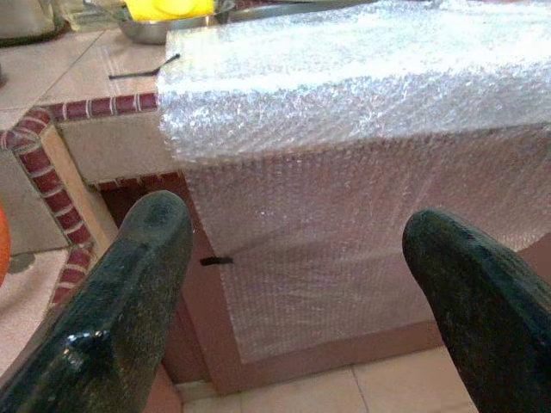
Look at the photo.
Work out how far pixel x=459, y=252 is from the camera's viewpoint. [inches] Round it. 3
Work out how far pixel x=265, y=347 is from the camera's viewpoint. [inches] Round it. 26
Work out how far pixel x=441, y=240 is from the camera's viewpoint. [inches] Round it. 3
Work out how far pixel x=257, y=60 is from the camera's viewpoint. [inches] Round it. 13
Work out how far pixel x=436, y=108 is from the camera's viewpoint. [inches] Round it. 13
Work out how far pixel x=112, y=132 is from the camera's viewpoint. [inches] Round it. 12
